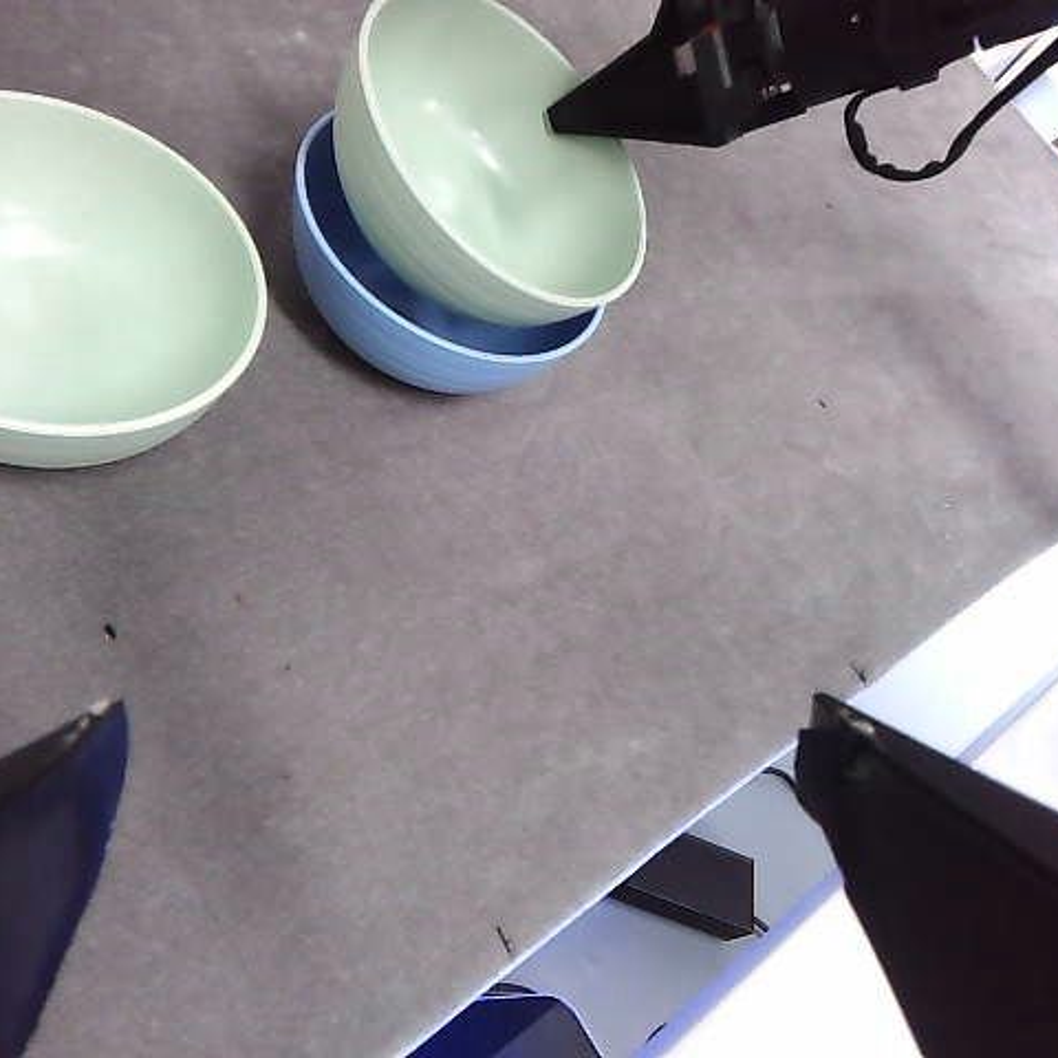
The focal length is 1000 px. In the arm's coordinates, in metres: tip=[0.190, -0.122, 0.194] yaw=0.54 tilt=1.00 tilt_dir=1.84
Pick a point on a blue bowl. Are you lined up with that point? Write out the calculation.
Blue bowl: pixel (439, 351)
Where the gripper would land if lowered straight down: (200, 984)
Gap right in the image: about 0.048 m
Gap up in the image: about 0.210 m
Image right, in the arm's axes = (cos(yaw), sin(yaw)) = (cos(0.54), sin(0.54)) = (0.858, 0.514)
Image up, in the arm's axes = (-sin(yaw), cos(yaw)) = (-0.514, 0.858)
Move = gap right * image right + gap up * image up = 0.048 * (0.858, 0.514) + 0.210 * (-0.514, 0.858) = (-0.067, 0.205) m
New position = tip + move = (0.190, -0.122) + (-0.067, 0.205) = (0.123, 0.083) m
Distance to move = sqrt((-0.067)^2 + 0.205^2) = 0.216 m
Lined up (within 0.02 m)? 0.216 >= 0.02, so no
